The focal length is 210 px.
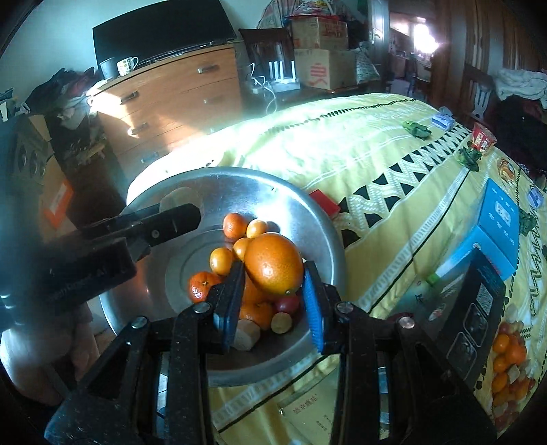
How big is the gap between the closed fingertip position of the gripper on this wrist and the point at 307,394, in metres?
0.13

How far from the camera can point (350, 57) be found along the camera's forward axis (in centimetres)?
126.0

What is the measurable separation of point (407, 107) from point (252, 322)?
3.520ft

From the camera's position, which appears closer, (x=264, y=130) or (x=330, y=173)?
(x=330, y=173)

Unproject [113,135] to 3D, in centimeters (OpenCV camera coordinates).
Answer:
(-80.1, -42.1, 78.7)

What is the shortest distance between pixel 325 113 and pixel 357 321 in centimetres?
71.2

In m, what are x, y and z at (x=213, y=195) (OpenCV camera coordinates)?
(-0.087, -0.033, 0.313)

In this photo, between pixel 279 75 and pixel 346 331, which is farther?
pixel 279 75

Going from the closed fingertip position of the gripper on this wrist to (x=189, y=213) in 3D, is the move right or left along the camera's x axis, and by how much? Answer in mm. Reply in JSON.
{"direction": "left", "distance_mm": 57}

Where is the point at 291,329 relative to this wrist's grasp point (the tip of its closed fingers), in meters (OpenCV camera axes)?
(0.022, 0.083, 0.071)

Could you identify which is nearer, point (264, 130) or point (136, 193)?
point (136, 193)

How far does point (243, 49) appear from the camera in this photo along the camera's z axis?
3.735 feet

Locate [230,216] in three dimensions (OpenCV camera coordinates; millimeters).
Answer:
(-59, -2, 304)

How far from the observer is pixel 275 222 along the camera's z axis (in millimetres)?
310

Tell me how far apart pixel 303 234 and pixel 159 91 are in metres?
1.02

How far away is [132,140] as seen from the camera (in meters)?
0.87

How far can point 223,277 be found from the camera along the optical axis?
262 millimetres

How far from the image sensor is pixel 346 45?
3.967 feet

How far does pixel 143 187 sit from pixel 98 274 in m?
0.48

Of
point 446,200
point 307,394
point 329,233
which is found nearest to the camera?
point 307,394

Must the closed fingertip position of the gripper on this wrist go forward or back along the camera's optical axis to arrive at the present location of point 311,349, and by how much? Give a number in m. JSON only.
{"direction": "forward", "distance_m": 0.024}

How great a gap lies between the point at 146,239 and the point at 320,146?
48.5cm

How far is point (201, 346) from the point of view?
62 mm

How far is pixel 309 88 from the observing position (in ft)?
4.44

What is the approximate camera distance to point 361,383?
40mm

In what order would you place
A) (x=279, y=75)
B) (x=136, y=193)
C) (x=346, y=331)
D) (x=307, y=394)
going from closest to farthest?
(x=346, y=331), (x=307, y=394), (x=136, y=193), (x=279, y=75)

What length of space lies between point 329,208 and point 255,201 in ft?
0.39
